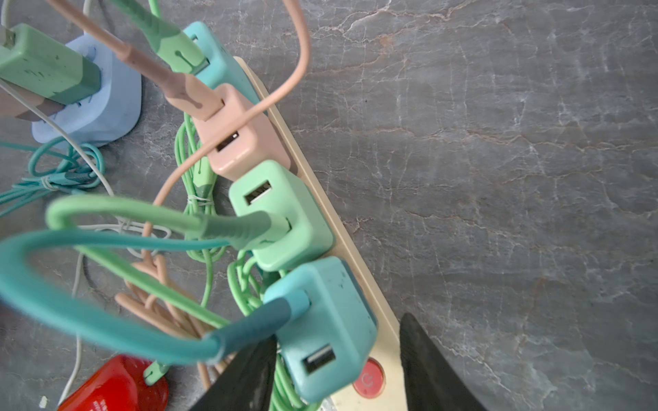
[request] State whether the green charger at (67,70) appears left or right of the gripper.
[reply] left
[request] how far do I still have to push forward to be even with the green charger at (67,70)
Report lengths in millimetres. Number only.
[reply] 139
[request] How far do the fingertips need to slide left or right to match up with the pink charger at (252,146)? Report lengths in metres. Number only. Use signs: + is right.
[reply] -0.041
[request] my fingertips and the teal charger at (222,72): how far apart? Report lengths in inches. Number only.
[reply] 5.3
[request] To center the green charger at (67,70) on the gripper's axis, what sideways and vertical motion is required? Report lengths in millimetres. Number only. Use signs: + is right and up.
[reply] [-210, 91]
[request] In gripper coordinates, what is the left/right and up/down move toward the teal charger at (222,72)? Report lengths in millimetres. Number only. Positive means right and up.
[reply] [-62, 90]
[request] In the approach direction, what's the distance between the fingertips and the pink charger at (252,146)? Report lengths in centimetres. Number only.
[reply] 4.9
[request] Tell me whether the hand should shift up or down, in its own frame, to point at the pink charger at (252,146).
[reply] up
